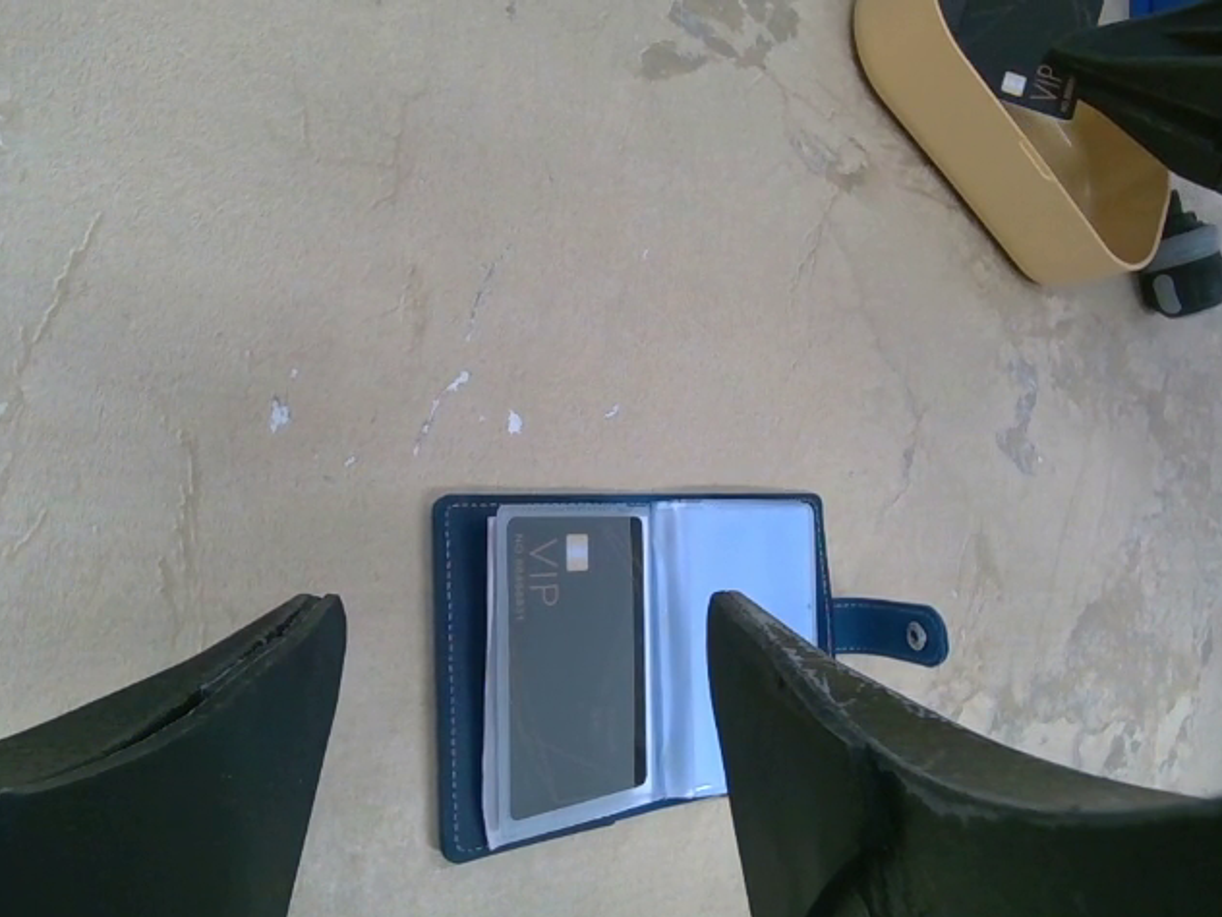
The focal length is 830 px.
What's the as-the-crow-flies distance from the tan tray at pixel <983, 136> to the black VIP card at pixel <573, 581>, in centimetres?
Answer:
26.3cm or so.
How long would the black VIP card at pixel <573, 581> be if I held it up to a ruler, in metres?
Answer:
0.085m.
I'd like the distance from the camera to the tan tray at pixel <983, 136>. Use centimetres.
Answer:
34.6cm.
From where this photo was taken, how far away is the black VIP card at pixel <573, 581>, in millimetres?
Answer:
Looks like 250mm.
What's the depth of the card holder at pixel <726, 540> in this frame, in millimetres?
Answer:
I'd estimate 284mm.
